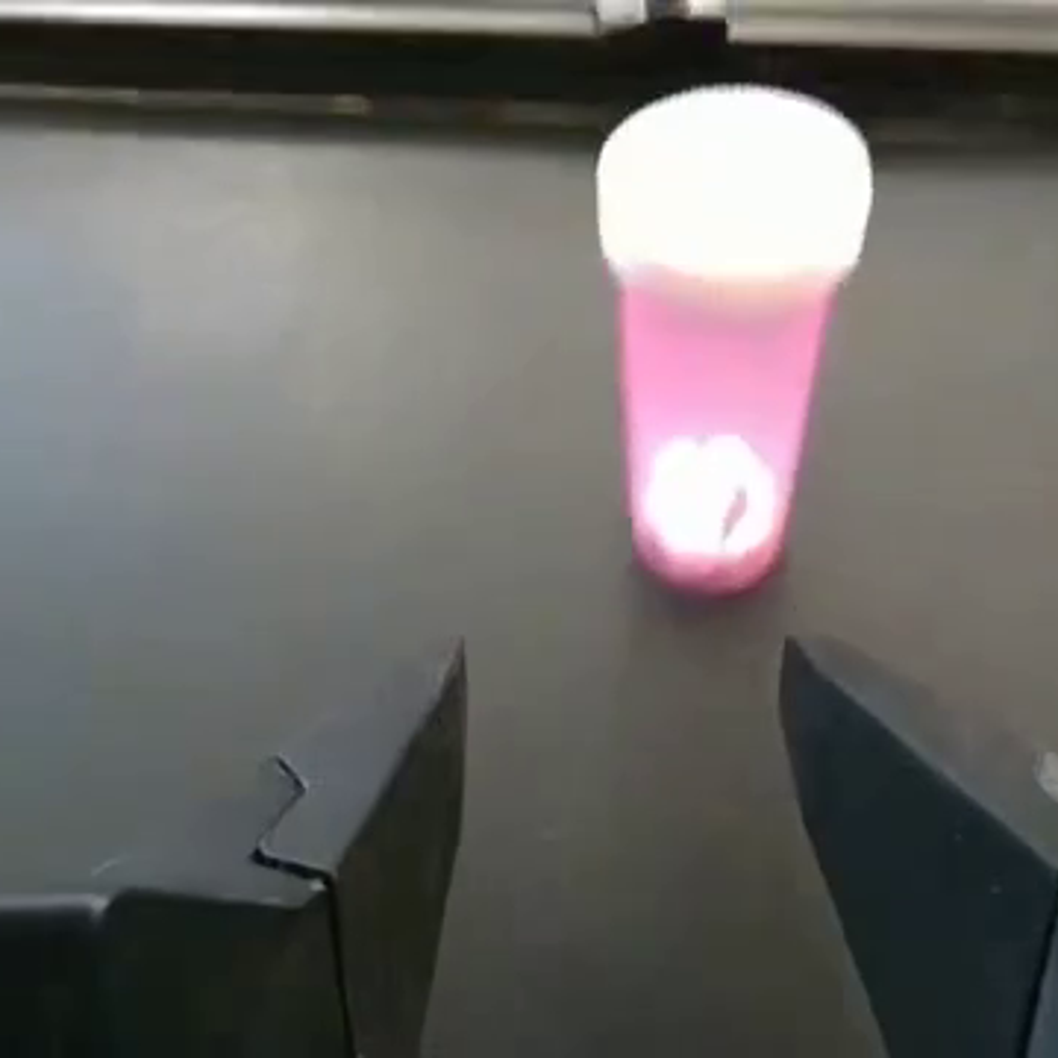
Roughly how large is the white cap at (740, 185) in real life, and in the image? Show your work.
True span ≈ 2.6 cm
Endpoints: (598, 185), (871, 185)
Span in pixels = 871 - 598 = 273 px
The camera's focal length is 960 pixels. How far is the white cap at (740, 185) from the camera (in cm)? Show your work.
Depth = focal length · true span / span in pixels = 960 · 2.6 / 273 = 9.1 cm
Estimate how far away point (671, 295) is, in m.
0.093
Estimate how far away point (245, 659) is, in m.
0.135
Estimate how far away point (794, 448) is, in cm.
11.7
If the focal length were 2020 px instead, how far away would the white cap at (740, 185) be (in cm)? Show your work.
Depth = focal length · true span / span in pixels = 2020 · 2.6 / 273 = 19.2 cm
